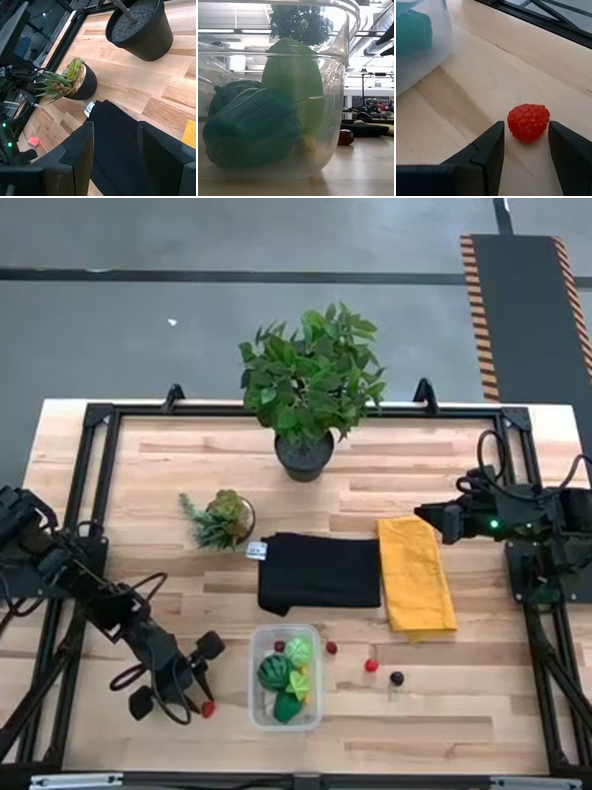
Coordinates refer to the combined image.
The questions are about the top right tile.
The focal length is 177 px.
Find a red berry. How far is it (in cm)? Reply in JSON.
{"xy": [528, 122], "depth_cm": 10.4}
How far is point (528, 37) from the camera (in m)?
0.181
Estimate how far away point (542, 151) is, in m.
0.113
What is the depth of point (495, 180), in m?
0.078
